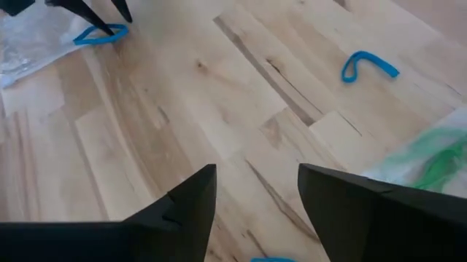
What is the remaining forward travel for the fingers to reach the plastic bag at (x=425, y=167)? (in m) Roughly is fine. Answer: Around 0.08 m forward.
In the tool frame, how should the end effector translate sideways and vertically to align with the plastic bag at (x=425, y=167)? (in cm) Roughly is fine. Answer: Shift 15 cm right and 4 cm down.
